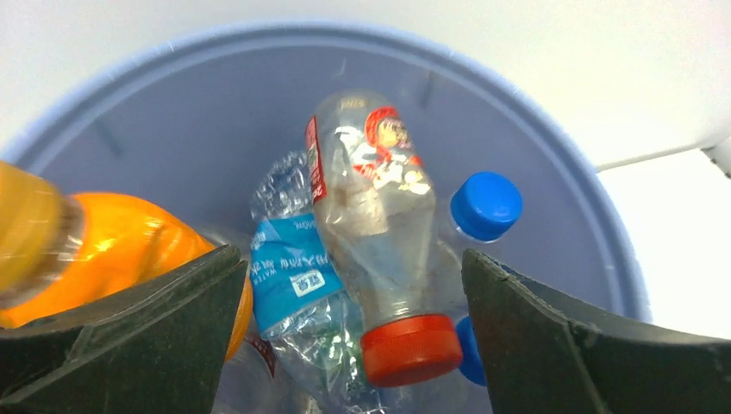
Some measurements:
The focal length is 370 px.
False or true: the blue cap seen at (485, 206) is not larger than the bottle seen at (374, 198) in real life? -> true
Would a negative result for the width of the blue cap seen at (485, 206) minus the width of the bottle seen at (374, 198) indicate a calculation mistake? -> no
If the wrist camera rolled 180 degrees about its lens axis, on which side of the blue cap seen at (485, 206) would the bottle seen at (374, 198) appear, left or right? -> right
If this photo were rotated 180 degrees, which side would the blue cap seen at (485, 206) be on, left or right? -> left
